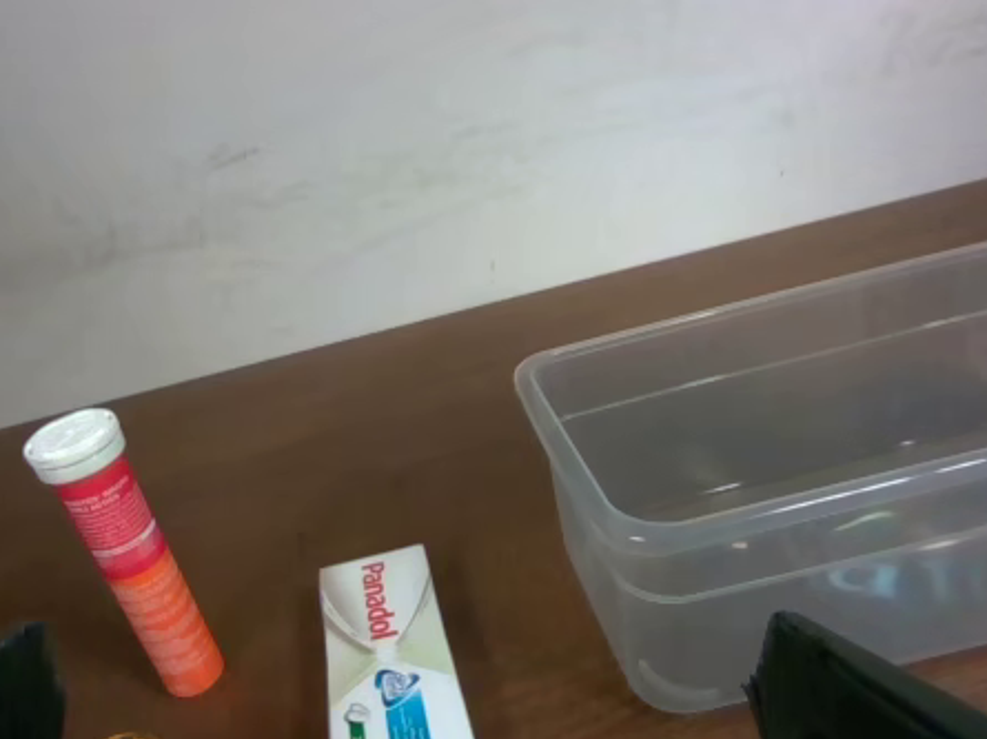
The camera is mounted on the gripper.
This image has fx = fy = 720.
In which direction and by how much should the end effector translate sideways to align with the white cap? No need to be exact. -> left by 5 inches
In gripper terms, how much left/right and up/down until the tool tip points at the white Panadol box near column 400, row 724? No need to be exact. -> left by 0 inches; down by 6 inches
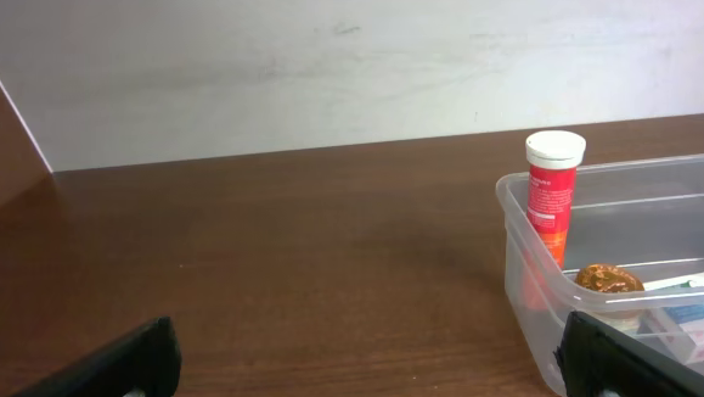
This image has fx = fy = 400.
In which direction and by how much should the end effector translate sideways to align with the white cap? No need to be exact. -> right by 4 inches
